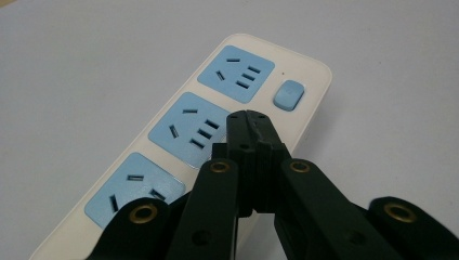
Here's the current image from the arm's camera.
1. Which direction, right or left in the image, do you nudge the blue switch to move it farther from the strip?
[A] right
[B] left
[A]
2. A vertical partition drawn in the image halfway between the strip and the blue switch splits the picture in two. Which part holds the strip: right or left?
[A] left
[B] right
[A]
